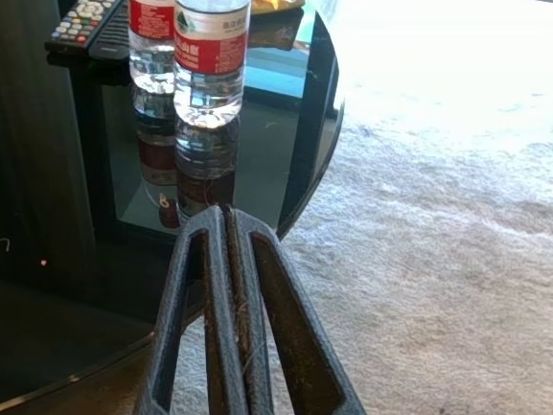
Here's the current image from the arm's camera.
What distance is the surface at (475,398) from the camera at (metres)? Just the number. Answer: 0.922
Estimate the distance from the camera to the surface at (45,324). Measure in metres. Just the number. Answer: 0.416
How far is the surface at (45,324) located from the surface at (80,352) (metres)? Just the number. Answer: 0.037
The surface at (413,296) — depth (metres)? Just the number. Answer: 1.044
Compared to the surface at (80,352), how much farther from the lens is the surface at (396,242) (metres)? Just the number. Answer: 0.733
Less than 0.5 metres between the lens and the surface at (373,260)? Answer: no
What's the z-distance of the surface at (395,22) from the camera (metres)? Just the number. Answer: 1.688
